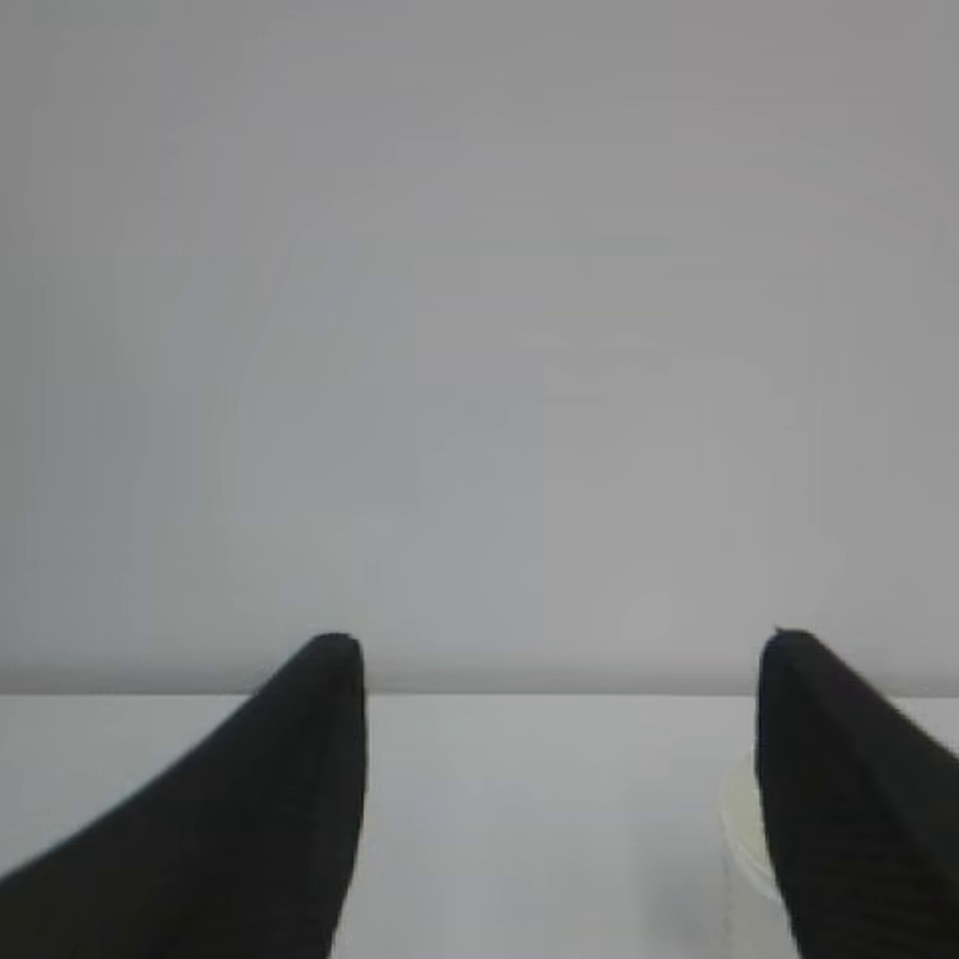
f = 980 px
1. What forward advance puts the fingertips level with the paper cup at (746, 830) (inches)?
9.0 in.
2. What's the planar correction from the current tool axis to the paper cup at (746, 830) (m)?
It's 0.080 m to the right and 0.222 m down in the gripper's frame.
